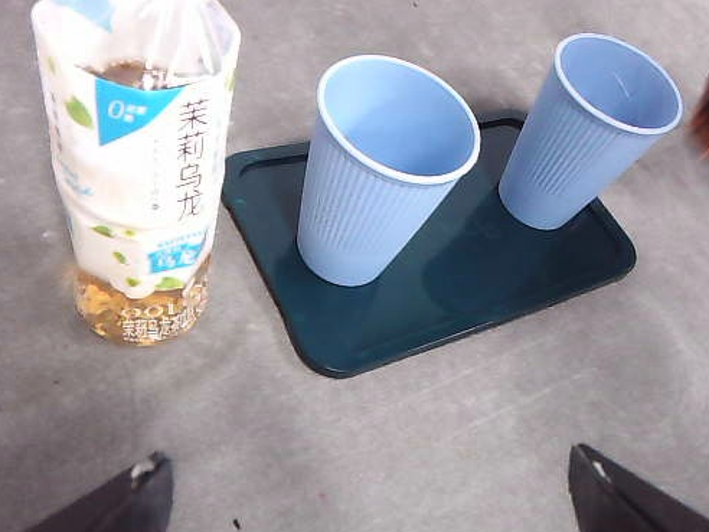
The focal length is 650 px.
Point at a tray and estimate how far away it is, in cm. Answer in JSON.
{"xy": [474, 270], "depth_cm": 42.1}
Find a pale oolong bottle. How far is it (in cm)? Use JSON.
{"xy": [136, 42], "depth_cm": 19.8}
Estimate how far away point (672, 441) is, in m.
0.40
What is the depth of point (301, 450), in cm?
32.9
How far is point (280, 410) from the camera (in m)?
0.34
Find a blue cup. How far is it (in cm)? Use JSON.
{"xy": [587, 136], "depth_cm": 38.0}
